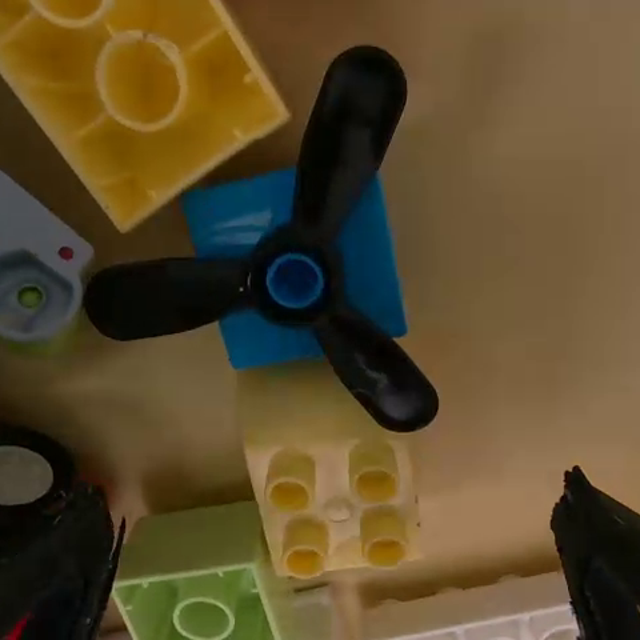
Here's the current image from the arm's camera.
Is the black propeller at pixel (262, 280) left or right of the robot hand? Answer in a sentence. From the hand's current position, the black propeller at pixel (262, 280) is to the left.
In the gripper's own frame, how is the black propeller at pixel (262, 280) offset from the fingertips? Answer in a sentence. In the end effector's own frame, reaching the black propeller at pixel (262, 280) takes a move of 1.0 centimetres to the left, 4.2 centimetres up and 0.8 centimetres forward.
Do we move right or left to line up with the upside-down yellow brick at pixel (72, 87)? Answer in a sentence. Aligning the TCP with the upside-down yellow brick at pixel (72, 87) requires a shift to the left.
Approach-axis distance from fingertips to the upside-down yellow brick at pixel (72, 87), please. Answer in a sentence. Projected onto the approach axis, the distance from the fingertips to the upside-down yellow brick at pixel (72, 87) comes to 1.9 centimetres.
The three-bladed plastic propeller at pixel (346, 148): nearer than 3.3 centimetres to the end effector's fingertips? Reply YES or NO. NO
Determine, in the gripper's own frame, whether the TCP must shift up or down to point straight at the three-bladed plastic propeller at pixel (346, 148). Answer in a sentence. For pointing at the three-bladed plastic propeller at pixel (346, 148), the required vertical shift in the tool frame is up.
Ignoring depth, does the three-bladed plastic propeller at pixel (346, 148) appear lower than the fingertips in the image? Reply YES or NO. NO.
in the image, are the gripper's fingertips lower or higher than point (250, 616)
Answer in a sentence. The gripper's fingertips are higher in the image.
